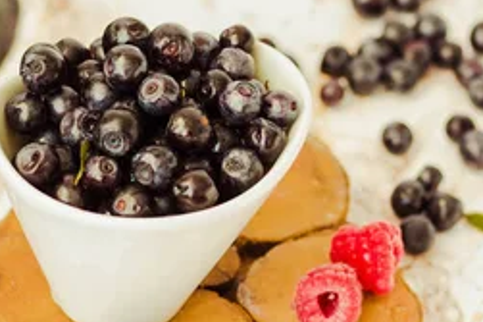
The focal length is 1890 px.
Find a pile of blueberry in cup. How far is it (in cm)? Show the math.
Position in the image: (149, 118)
Opposite edges: (6, 122), (295, 114)
Size in the image = √((295 − 6)² + (122 − 114)²) = 289 px
True size ≈ 7.9 cm
Distance = focal length × true size / size in the image = 1890 × 7.9 / 289 = 51.7 cm
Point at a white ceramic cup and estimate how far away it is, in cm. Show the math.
Position in the image: (133, 251)
Opposite edges: (37, 259), (306, 135)
Size in the image = √((306 − 37)² + (259 − 135)²) = 296 px
True size ≈ 8.2 cm
Distance = focal length × true size / size in the image = 1890 × 8.2 / 296 = 52.4 cm
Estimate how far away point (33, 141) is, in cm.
52.8
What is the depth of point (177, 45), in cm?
52.1
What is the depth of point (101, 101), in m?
0.515
